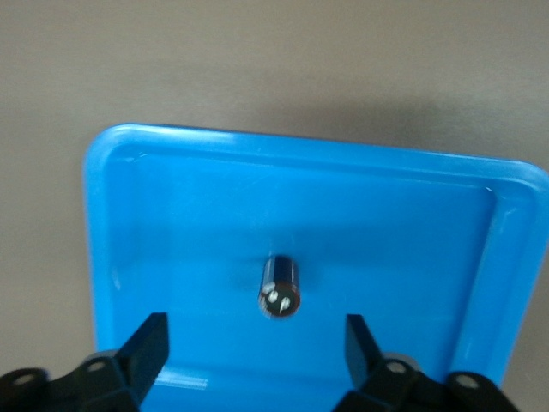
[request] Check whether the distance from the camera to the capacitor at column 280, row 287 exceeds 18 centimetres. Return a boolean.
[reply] True
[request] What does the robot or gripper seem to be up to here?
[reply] Probably picking up or placing a small cylinder
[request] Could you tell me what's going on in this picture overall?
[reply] A shiny blue tray with rounded corners sits on a plain greyish-beige surface. A small dark cylinder with a shiny end lies inside it, and two black gripper fingers reach in from the bottom edge of the view.
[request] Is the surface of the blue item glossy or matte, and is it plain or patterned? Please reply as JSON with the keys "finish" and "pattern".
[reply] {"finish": "glossy", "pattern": "plain"}
